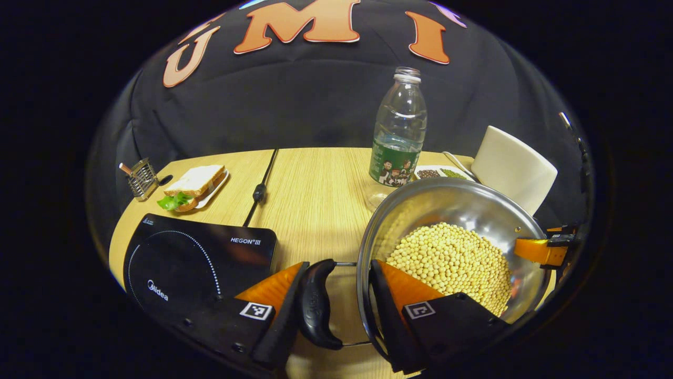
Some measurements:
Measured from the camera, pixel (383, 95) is 34.9 cm away.
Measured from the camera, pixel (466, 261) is 14.4 cm away.
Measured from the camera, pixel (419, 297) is 7.3 cm away.
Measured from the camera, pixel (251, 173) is 32.2 cm away.
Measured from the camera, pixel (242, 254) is 12.4 cm away.
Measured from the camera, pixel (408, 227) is 19.1 cm away.
